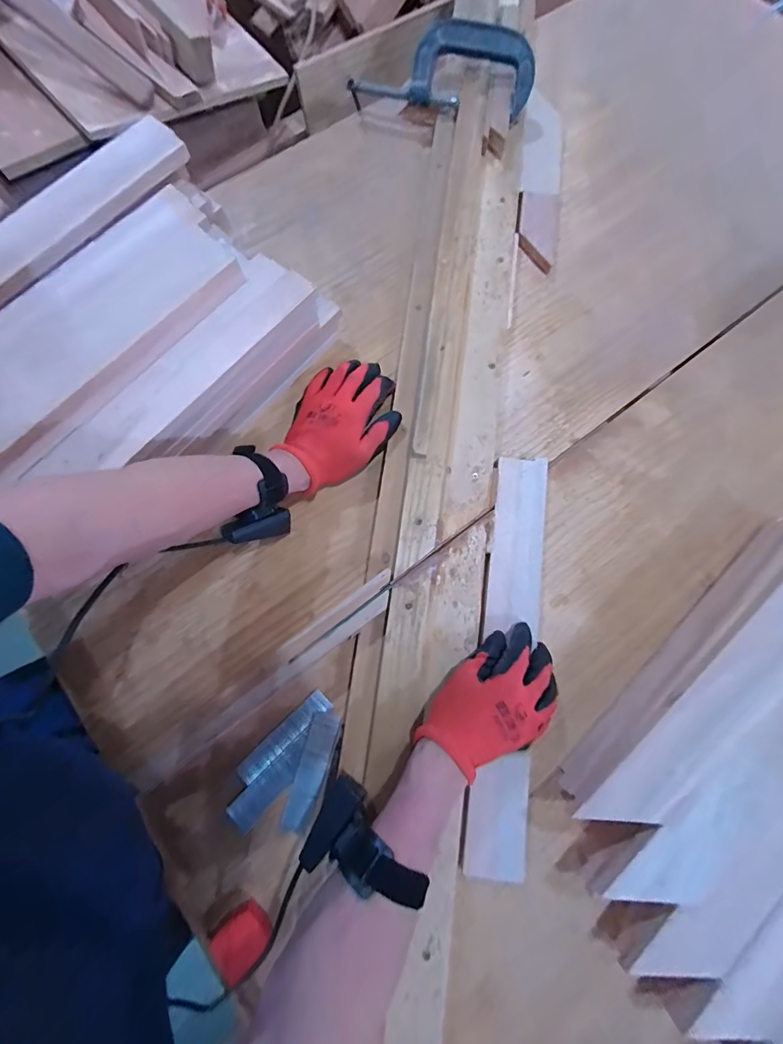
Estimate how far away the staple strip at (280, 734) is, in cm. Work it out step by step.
Edge pixels: (239, 779), (325, 696)
Actual size ≈ 12.8 cm
Size in pixels = √((325 - 239)² + (779 - 696)²) = 120 px
Focal length ≈ 400 px
Depth = focal length · actual size / size in pixels = 400 · 12.8 / 120 = 42.7 cm
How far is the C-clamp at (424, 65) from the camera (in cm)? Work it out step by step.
Edge pixels: (349, 79), (530, 96)
Actual size ≈ 26.9 cm
Size in pixels = √((530 - 349)² + (96 - 79)²) = 182 px
Depth = focal length · actual size / size in pixels = 400 · 26.9 / 182 = 59.1 cm
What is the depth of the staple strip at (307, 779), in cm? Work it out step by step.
Edge pixels: (334, 710), (290, 831)
Actual size ≈ 13.5 cm
Size in pixels = √((334 - 290)² + (831 - 710)²) = 129 px
Depth = focal length · actual size / size in pixels = 400 · 13.5 / 129 = 41.9 cm
